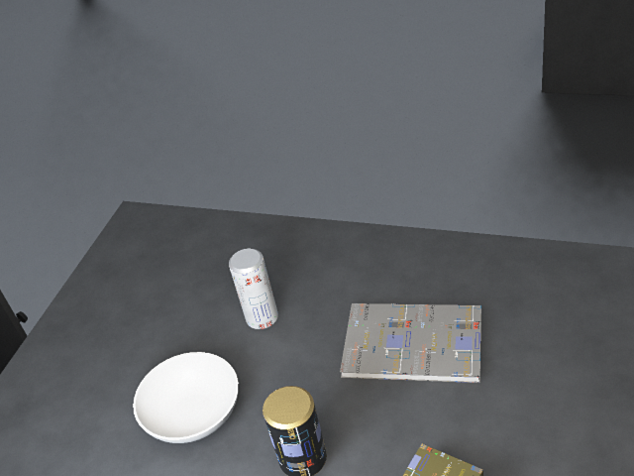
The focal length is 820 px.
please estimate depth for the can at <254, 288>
About 123.1 cm.
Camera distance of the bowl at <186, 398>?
About 121.2 cm.
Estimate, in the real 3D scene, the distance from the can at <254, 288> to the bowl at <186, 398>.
About 19.1 cm.
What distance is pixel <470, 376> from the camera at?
About 115.4 cm.
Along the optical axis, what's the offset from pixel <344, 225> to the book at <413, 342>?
About -23.8 cm.
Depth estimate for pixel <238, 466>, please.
About 111.6 cm.
